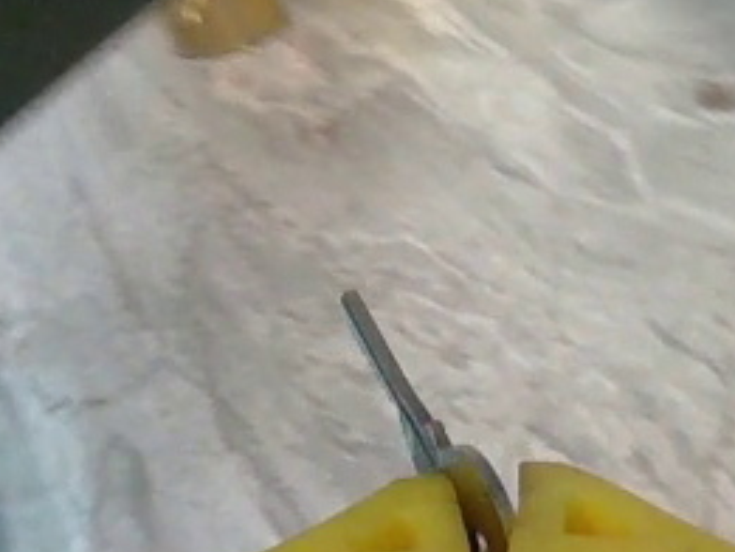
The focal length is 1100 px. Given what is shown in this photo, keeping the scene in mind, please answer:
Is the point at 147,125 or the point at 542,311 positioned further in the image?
the point at 147,125

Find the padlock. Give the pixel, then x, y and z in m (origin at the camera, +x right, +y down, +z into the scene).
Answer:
[221,15], at (-0.023, -0.041, 0.171)

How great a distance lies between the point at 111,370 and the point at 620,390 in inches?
5.60

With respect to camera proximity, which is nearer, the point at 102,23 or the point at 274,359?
the point at 102,23

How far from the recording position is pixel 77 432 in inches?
10.19

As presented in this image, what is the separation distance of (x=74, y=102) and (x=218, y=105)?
6.3cm

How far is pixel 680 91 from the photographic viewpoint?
106mm

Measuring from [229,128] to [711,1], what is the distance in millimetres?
99

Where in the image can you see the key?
(392,384)

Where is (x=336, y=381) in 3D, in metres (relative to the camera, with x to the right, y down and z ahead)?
(-0.004, 0.015, 0.167)

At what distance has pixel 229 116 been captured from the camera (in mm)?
182

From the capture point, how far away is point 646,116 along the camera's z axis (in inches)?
4.33

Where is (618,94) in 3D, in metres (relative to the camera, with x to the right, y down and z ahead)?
(0.026, -0.019, 0.113)

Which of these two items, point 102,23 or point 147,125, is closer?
point 102,23

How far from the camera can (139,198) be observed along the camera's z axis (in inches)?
8.44

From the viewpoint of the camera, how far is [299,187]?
0.167 m

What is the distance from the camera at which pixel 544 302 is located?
0.127 meters

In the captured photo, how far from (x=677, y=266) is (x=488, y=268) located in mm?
29

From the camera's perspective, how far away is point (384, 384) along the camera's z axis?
14.9 cm
